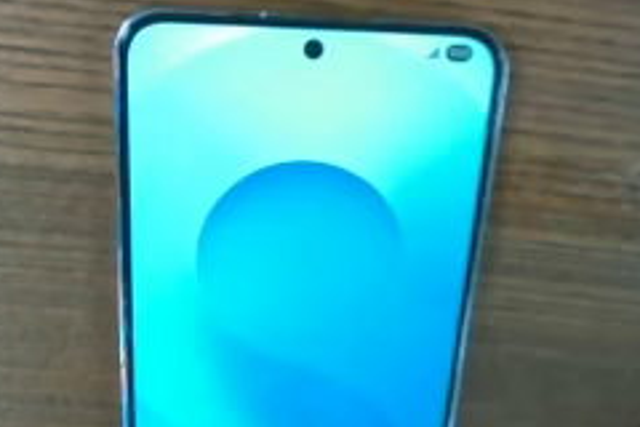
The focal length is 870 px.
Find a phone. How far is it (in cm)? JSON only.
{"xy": [308, 124], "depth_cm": 15.9}
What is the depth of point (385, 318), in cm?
17.6
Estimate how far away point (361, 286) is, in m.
0.17
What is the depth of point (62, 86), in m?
0.16
